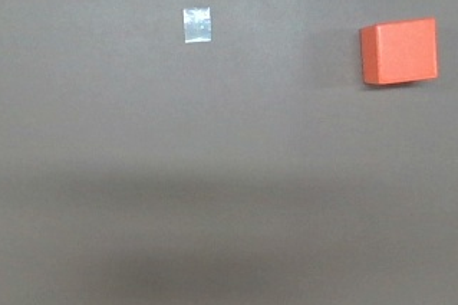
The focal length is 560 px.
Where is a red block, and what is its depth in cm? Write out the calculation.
Position in the image: (399, 48)
Edges: (362, 55), (435, 48)
Span in pixels = √((435 − 362)² + (55 − 48)²) = 73 px
True span ≈ 5.8 cm
Depth = focal length × true span / span in pixels = 560 × 5.8 / 73 = 44.5 cm
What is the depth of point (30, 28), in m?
0.507
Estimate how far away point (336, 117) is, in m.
0.517
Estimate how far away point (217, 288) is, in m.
0.548
